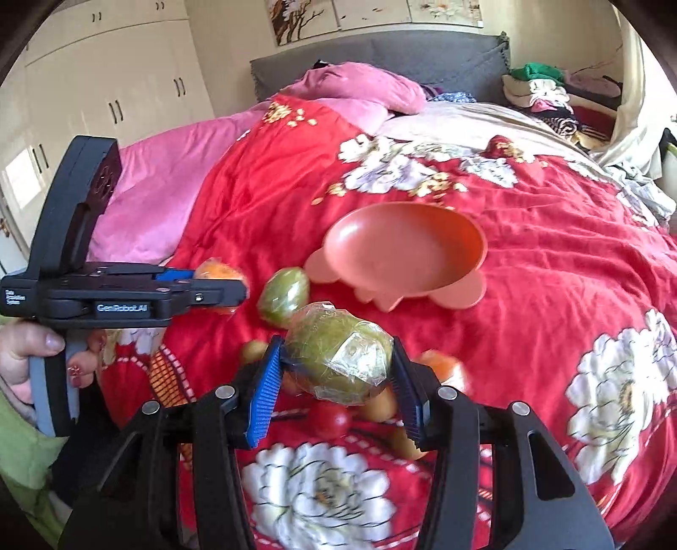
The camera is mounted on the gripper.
camera depth of the red tomato at (332, 419) (millimetres) = 144
the pink blanket at (169, 178) distance from viewpoint (millimetres) = 363
the spot at (160, 100) to the spot at (431, 104) depth separation (millimetres) = 373
farther of the spot at (510, 186) and the plastic-wrapped green fruit at (339, 360) = spot at (510, 186)
the pink blanket at (169, 178) distance from the plastic-wrapped green fruit at (339, 360) (millimetres) = 446
measured depth of the spot at (386, 134) (millimetres) = 665
the spot at (261, 463) camera depth (millimetres) = 134
